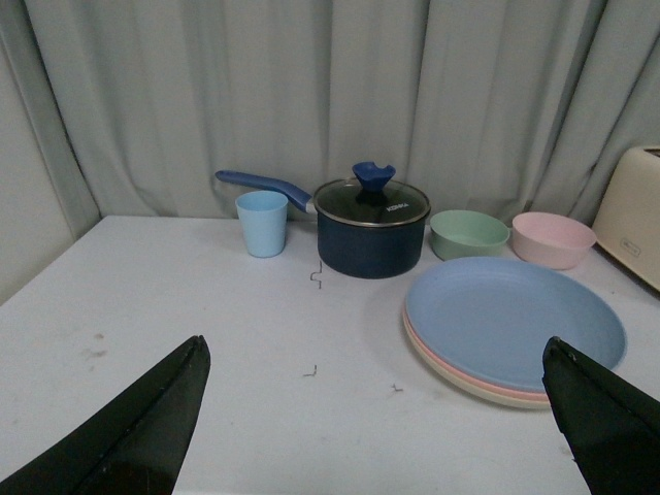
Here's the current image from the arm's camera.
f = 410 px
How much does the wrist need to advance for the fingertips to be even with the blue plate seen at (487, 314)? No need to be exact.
32 cm
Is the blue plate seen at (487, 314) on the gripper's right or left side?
right
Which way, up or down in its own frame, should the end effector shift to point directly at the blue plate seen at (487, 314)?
down
